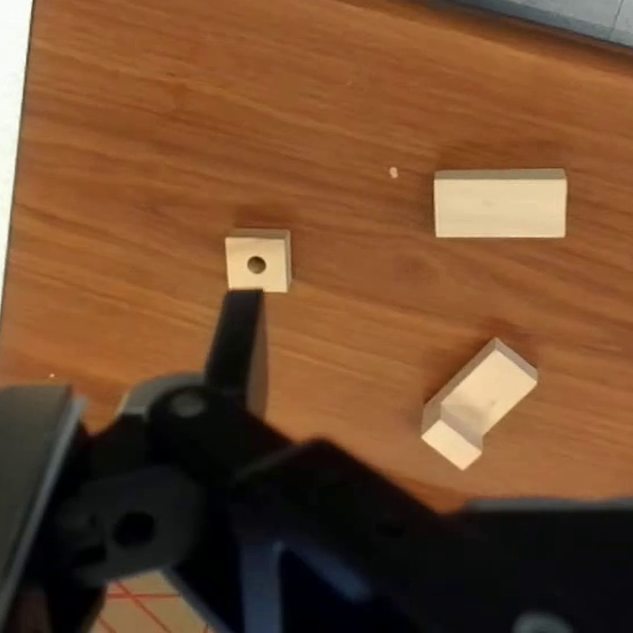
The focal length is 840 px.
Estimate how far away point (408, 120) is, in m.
0.40
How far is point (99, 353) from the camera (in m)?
0.46
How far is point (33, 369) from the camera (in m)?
0.47
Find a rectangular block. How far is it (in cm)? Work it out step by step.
Position in the image: (494, 202)
Endpoints: (435, 205), (566, 202)
Size in pixels = √((566 - 435)² + (205 - 202)²) = 131 px
Real size ≈ 5.8 cm
Distance = focal length · real size / size in pixels = 840 · 5.8 / 131 = 37.2 cm
